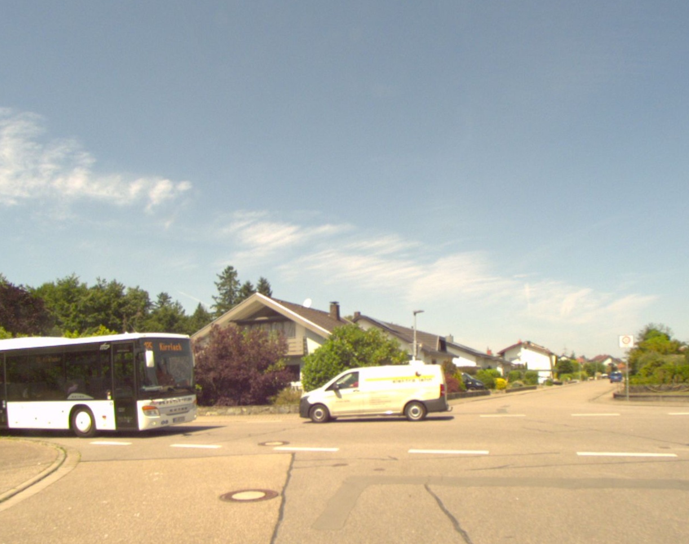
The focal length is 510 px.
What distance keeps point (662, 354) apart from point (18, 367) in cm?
5919

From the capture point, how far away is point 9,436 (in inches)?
665

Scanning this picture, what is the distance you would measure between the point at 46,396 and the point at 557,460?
48.7 ft

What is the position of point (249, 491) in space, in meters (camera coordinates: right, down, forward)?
(-1.45, 3.26, 7.16)

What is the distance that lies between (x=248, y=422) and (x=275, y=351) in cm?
631

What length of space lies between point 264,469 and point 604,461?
603cm

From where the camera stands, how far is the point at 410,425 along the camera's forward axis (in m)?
15.7

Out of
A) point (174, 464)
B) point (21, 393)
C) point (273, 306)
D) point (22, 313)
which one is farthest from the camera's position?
point (22, 313)

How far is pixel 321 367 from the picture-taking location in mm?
29163

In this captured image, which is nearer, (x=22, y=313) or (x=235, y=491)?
(x=235, y=491)

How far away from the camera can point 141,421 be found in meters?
13.5

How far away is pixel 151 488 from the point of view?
297 inches

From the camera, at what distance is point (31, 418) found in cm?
1516

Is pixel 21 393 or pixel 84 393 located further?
pixel 21 393

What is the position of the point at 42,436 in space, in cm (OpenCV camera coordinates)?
(-1063, 561, 1649)

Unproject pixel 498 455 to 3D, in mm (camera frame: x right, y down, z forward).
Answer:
(3017, 3600, 9850)

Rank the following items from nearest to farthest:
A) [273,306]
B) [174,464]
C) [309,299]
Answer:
[174,464] → [273,306] → [309,299]

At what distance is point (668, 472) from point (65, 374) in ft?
61.0

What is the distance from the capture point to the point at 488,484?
7199mm

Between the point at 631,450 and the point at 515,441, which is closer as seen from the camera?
the point at 631,450

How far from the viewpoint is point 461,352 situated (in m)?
71.6

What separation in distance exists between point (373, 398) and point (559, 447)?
701 cm

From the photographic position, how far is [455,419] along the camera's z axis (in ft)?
58.8
